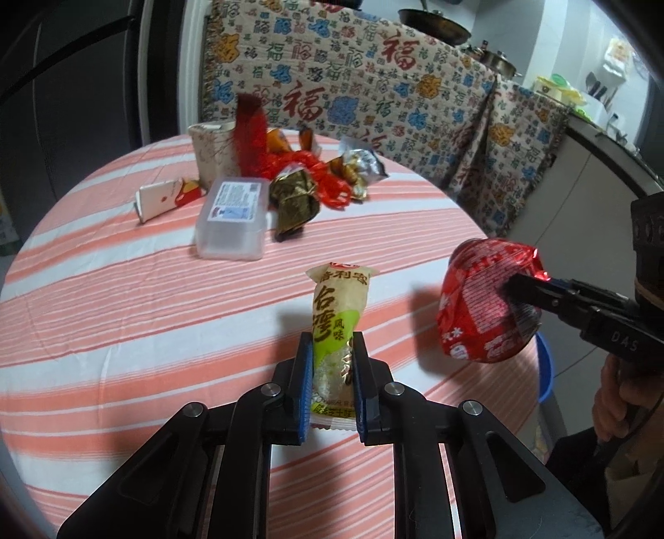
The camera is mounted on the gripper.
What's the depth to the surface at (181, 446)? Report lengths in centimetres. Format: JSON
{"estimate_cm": 5.0}
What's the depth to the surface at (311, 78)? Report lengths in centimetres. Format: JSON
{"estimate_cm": 55.4}
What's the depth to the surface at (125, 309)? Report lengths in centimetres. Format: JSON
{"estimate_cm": 14.9}
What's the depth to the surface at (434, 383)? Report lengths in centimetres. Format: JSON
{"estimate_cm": 16.7}
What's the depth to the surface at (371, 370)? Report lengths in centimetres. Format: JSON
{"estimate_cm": 8.9}
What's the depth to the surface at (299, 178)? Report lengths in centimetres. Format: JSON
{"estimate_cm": 24.6}
